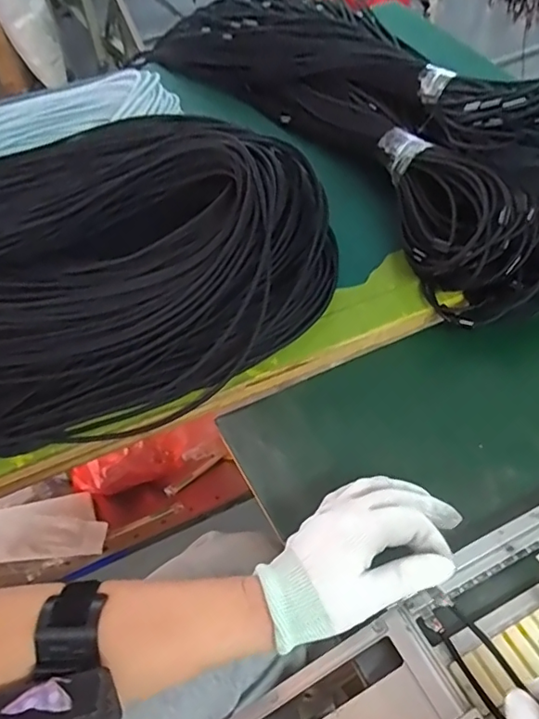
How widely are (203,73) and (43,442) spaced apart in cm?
57.9

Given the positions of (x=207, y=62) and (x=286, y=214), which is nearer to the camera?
(x=286, y=214)

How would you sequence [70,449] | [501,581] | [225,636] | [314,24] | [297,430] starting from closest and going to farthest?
[225,636] → [501,581] → [70,449] → [297,430] → [314,24]

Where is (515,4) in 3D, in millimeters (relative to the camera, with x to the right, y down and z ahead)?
(910, -1276, 2241)

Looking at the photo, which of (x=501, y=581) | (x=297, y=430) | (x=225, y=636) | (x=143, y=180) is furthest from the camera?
(x=143, y=180)

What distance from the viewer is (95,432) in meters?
0.444

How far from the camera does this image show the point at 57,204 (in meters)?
0.556

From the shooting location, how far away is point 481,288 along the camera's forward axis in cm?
50.2

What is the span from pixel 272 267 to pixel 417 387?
0.561 ft

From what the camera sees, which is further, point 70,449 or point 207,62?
point 207,62

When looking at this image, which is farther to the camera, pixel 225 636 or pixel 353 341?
pixel 353 341

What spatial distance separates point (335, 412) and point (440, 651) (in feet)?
0.750

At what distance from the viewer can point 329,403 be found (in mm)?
497

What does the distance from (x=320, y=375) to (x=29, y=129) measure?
481 millimetres

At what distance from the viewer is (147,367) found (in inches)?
18.21

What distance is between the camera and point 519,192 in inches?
19.81

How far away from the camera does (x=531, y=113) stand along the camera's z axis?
1.682 feet

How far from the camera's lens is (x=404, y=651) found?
0.317m

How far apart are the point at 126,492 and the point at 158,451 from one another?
0.294 feet

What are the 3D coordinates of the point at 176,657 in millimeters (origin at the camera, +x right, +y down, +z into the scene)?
(-56, 179, 310)

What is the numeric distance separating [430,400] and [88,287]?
1.036ft

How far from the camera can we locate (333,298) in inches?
20.84

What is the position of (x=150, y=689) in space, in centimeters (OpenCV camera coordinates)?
(-7.2, 19.8, 30.6)
